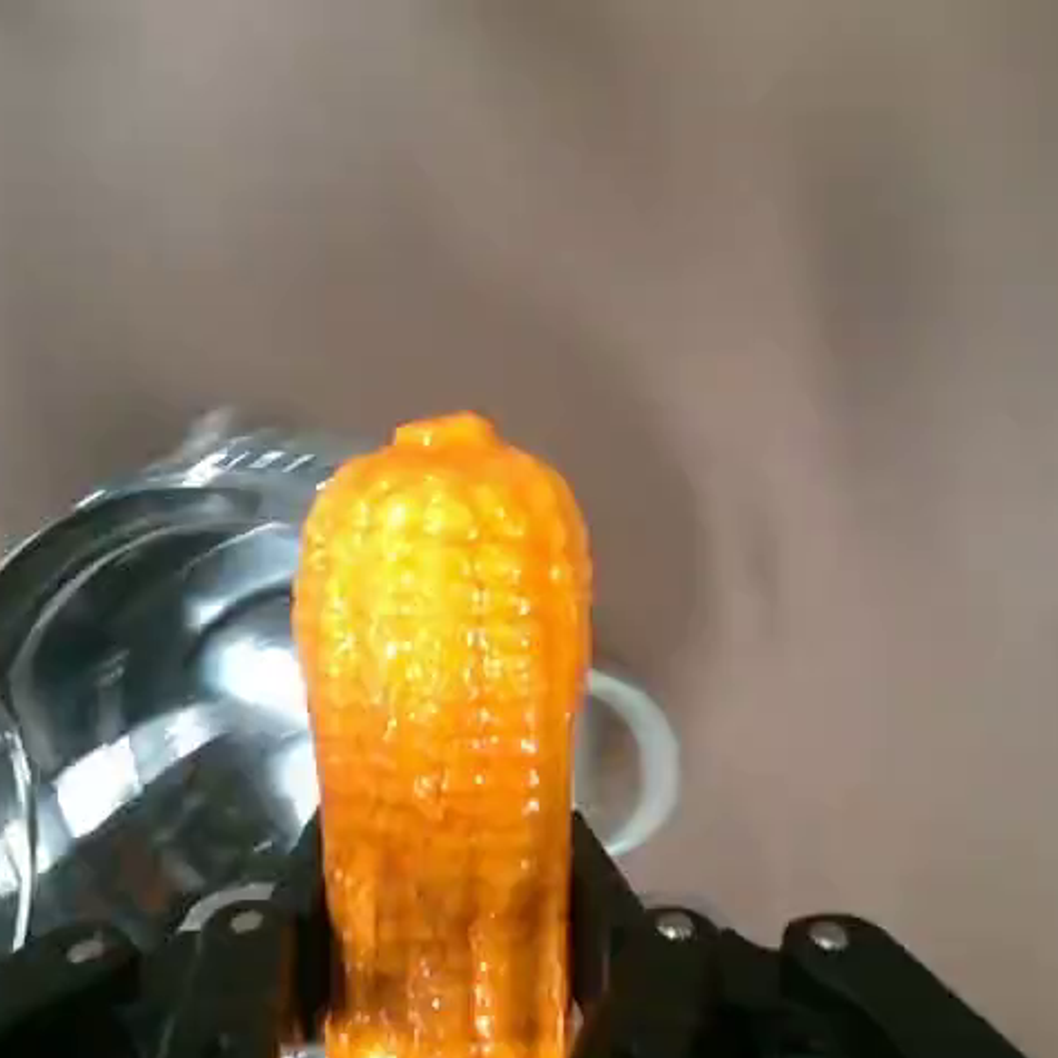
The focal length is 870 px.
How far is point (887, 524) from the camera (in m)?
0.40
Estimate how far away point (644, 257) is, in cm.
39.4
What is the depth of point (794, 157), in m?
0.38
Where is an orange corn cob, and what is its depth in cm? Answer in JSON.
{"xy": [446, 573], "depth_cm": 11.2}
